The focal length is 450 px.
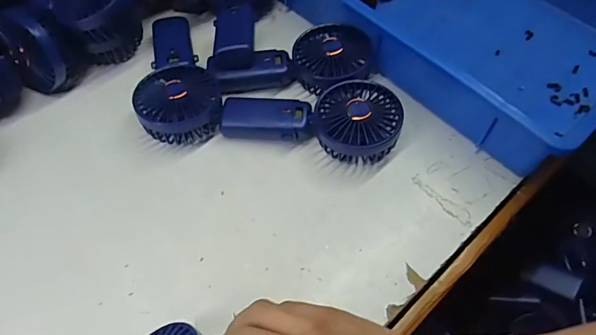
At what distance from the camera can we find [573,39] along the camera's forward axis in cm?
56.3

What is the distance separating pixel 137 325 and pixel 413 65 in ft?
1.187

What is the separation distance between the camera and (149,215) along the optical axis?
432 millimetres

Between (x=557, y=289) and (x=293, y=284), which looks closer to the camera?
(x=293, y=284)

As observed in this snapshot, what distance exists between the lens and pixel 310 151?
1.532 ft

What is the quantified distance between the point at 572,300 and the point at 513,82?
1.110 feet

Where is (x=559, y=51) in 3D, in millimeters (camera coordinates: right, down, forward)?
(323, -143, 557)

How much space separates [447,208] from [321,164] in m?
0.130

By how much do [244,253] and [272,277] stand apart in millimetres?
35

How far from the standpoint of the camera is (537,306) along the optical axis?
0.646m

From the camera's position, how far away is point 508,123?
41.5 centimetres

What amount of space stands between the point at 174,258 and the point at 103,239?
0.072 meters

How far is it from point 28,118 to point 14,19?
102mm

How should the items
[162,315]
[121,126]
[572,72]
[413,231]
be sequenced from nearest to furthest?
1. [162,315]
2. [413,231]
3. [121,126]
4. [572,72]

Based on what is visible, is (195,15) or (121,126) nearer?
(121,126)

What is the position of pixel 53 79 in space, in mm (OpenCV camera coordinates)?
(-261, -94, 480)

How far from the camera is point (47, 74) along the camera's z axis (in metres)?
0.474

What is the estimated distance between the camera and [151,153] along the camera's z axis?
46.8 cm

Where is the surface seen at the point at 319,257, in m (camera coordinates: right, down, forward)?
(0.019, 0.082, 0.409)

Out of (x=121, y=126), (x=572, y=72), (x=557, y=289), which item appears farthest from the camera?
(x=557, y=289)

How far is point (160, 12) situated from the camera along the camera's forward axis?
58.2 cm

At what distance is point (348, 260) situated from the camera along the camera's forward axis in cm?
41.1

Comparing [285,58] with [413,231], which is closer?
[413,231]
